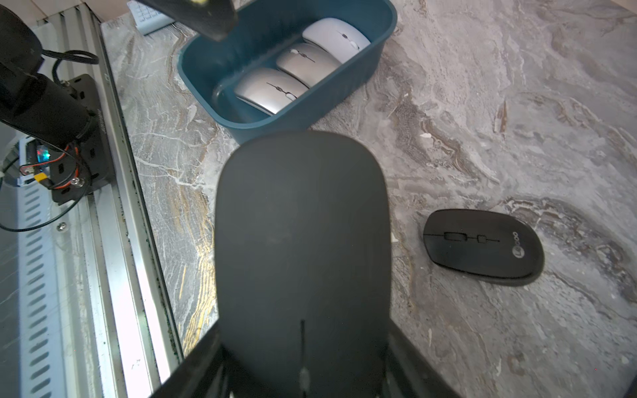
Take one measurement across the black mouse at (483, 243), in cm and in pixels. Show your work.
True size ≈ 5.7 cm
Endpoints: (478, 278), (489, 211)
Size in the image = √((489 - 478)² + (278 - 211)²) = 68 px
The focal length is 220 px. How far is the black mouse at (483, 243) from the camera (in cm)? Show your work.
Distance from the camera = focal length · true size / size in the image = 220 · 5.7 / 68 = 18.4 cm
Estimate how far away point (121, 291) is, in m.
0.230
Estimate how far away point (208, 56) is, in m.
0.286
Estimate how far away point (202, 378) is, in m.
0.063
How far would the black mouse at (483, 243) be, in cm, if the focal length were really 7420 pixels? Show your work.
Distance from the camera = focal length · true size / size in the image = 7420 · 5.7 / 68 = 622.0 cm
